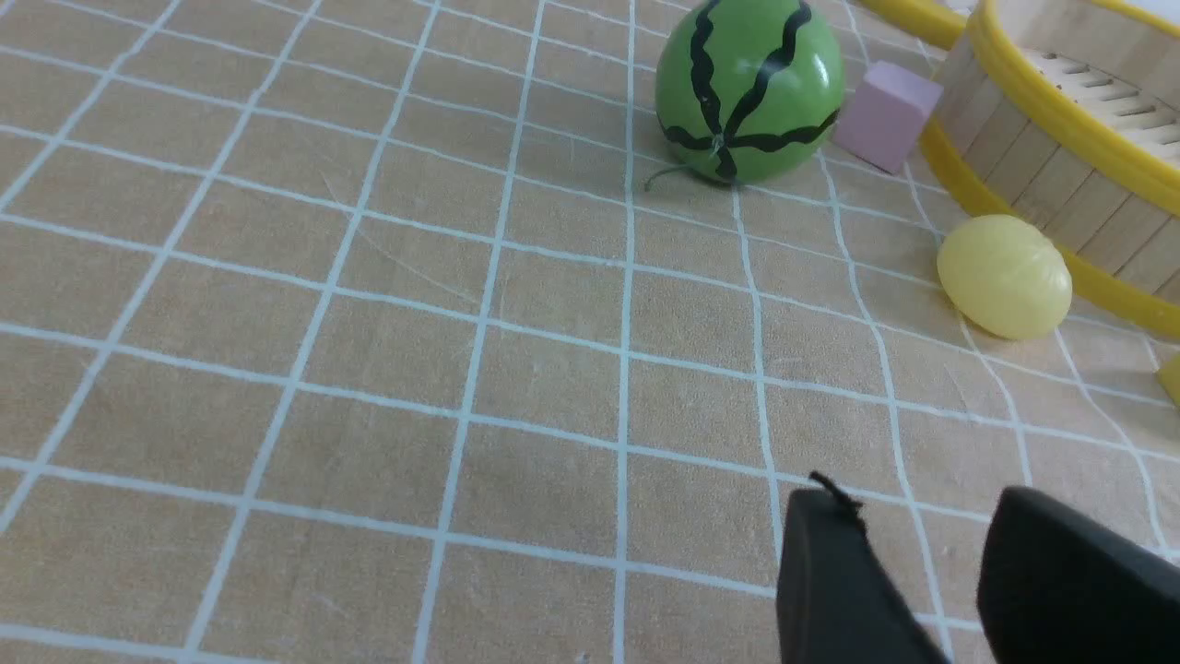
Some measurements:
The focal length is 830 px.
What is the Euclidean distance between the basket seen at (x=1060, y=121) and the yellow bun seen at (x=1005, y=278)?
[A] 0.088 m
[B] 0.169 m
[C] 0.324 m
[A]
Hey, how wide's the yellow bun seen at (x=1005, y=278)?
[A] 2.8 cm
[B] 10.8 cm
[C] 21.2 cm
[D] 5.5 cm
[D]
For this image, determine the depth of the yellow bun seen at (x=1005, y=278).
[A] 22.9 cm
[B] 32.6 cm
[B]
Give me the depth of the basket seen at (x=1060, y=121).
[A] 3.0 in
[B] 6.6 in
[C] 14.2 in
[C]
